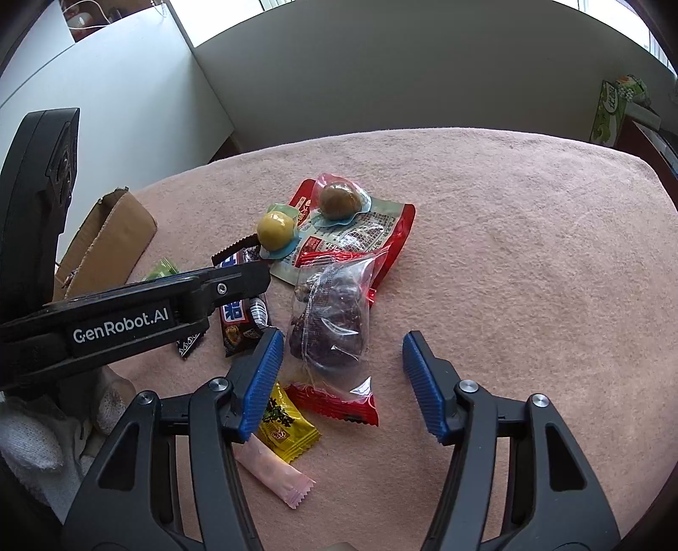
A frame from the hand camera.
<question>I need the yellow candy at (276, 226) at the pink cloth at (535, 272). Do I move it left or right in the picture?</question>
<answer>right</answer>
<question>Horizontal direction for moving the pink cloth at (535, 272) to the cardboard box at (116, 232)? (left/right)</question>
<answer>left</answer>
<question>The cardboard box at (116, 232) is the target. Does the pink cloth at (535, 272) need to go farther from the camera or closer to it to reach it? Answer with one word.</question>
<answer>farther</answer>
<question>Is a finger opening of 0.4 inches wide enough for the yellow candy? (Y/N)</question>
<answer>N.</answer>
